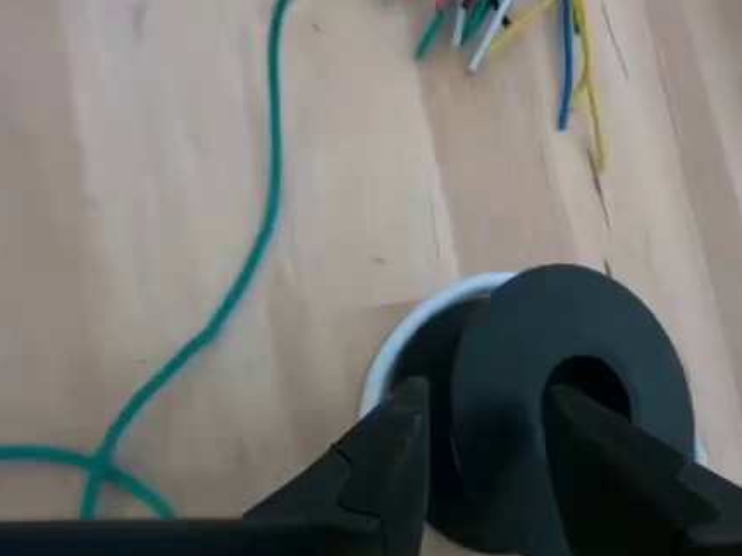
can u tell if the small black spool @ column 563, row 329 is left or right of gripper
right
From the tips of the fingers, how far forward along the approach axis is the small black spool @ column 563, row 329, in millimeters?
17 mm
